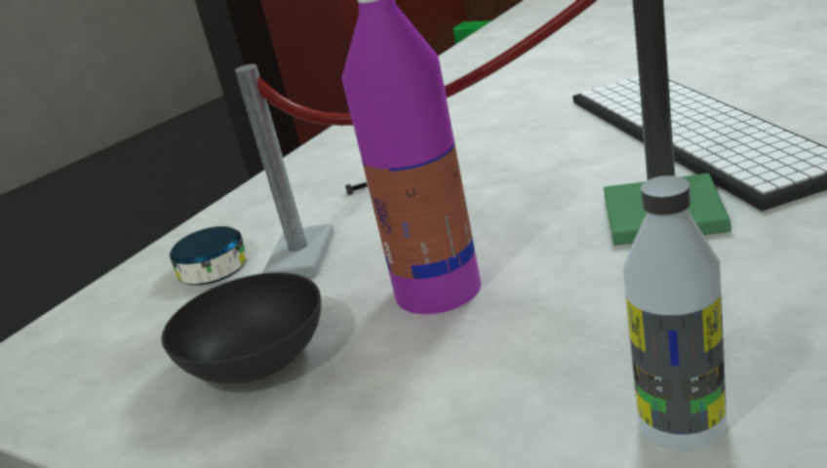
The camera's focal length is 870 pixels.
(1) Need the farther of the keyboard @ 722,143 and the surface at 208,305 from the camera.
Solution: keyboard @ 722,143
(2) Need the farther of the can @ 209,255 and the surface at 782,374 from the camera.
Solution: can @ 209,255
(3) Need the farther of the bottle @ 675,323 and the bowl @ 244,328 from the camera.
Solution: bowl
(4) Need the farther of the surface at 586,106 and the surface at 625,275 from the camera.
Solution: surface at 586,106
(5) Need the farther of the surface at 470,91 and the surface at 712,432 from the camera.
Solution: surface at 470,91
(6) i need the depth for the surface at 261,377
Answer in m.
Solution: 0.772
